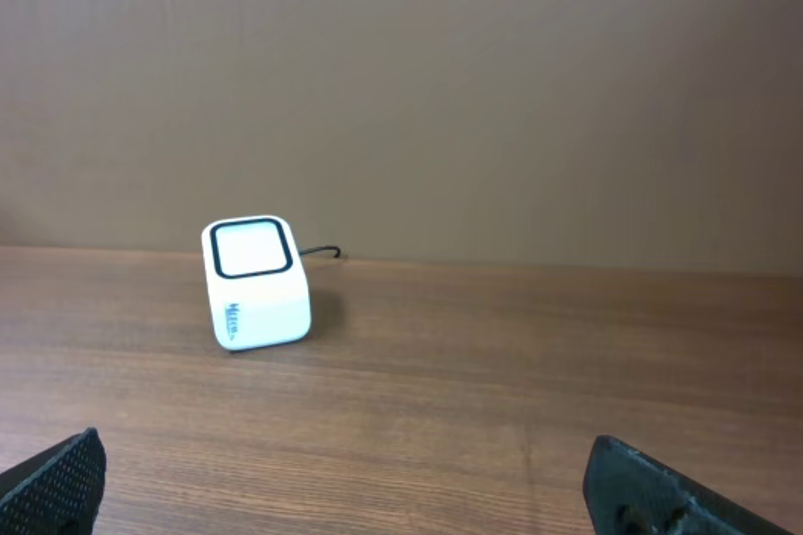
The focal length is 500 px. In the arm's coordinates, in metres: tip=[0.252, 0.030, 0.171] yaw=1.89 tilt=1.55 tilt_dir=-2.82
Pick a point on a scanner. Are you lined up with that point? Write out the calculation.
Scanner: at (256, 284)
Going straight down, the gripper lands: below the picture
Error right in the picture ≈ -0.084 m
Error up in the picture ≈ 0.331 m
Picture right, in the arm's axes = (cos(yaw), sin(yaw)) = (cos(1.89), sin(1.89)) = (-0.314, 0.949)
Picture up, in the arm's axes = (-sin(yaw), cos(yaw)) = (-0.949, -0.314)
Move = error right × picture right + error up × picture up = -0.084 × (-0.314, 0.949) + 0.331 × (-0.949, -0.314) = (-0.288, -0.184) m
Target = tip + move = (0.252, 0.030) + (-0.288, -0.184) = (-0.036, -0.154) m
Length of the move = √((-0.288)² + (-0.184)²) = 0.342 m
Lined up (within 0.02 m)? 0.342 ≥ 0.02, so no
